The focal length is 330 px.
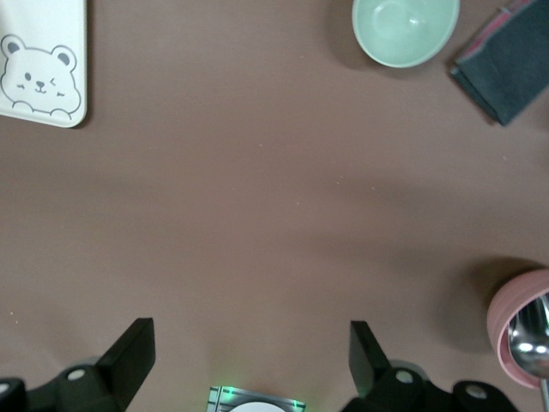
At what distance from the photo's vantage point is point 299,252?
21.74 inches

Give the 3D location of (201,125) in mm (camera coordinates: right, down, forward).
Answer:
(-111, -121, 489)

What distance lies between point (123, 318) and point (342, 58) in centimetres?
57.7

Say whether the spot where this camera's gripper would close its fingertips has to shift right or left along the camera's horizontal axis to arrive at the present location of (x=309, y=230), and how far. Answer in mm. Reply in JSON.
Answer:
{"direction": "right", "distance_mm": 63}

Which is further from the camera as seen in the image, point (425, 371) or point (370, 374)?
point (425, 371)

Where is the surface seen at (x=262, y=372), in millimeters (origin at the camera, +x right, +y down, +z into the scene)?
(-27, 319, 640)

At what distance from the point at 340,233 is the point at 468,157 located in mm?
221

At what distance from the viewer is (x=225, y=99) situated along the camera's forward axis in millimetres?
476

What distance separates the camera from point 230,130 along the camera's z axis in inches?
19.31

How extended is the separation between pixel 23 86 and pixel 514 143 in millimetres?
720

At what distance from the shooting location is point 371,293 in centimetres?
57.2

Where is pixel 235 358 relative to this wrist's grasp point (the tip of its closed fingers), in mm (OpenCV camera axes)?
(-68, 228, 468)

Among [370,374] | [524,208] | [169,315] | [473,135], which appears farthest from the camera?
[169,315]

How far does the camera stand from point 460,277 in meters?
0.555

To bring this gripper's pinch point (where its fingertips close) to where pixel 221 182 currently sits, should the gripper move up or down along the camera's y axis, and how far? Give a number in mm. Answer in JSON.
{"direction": "up", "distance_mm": 99}

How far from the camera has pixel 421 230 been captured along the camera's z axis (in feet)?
1.741

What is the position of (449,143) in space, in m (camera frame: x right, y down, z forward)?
(0.254, -0.093, 0.484)

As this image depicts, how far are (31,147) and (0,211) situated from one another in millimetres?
135

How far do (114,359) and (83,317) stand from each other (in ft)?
1.982

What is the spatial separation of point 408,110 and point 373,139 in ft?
0.204

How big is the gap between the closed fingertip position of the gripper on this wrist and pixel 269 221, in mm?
374

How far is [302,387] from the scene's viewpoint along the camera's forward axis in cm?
64.9

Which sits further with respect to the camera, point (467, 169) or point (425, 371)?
point (425, 371)

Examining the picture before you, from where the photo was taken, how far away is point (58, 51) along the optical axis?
0.461 metres

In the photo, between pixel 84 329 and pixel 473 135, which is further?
pixel 84 329

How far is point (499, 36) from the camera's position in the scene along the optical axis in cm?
41.7

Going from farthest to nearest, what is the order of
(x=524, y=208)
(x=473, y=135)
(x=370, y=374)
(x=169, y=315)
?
(x=169, y=315) > (x=524, y=208) > (x=473, y=135) > (x=370, y=374)
